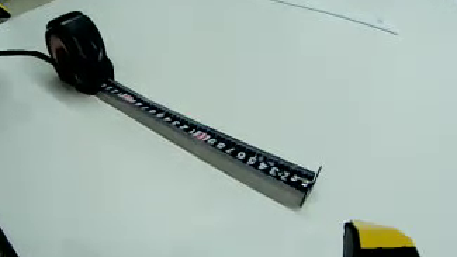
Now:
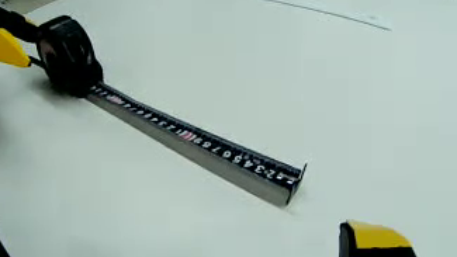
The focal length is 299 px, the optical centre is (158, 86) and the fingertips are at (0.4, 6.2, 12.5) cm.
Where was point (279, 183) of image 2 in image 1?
[293, 185]
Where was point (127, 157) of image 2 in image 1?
[139, 157]
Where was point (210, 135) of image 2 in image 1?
[224, 136]
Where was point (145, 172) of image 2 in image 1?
[157, 171]
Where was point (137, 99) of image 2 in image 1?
[149, 97]
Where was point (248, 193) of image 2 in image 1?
[261, 194]
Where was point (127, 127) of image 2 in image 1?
[139, 126]
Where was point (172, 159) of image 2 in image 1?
[184, 159]
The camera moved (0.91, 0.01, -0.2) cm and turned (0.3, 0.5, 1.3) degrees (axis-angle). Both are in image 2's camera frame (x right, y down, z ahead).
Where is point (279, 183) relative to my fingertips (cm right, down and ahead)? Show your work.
In image 1: (293, 185)
Lens distortion: too large to triangulate
Depth ≈ 19.2 cm
Right of the camera ≈ 8.5 cm
Down from the camera ≈ 6.8 cm
Offset = (right, down, depth) - fingertips = (8.5, 6.8, 19.2) - (0.4, 6.2, 12.5) = (8.1, 0.6, 6.7) cm
Is that point where the fingertips would close? no
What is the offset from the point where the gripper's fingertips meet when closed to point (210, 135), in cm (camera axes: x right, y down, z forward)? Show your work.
In image 1: (224, 136)
Lens distortion: too large to triangulate
Depth ≈ 24.8 cm
Right of the camera = (x - centre x) · depth / focal length = (210 - 158) · 24.8 / 299 = 4.3 cm
Down from the camera = (y - centre y) · depth / focal length = (135 - 86) · 24.8 / 299 = 4.1 cm
Offset = (right, down, depth) - fingertips = (4.3, 4.1, 24.8) - (0.4, 6.2, 12.5) = (3.9, -2.1, 12.3) cm
Is that point where the fingertips would close? no
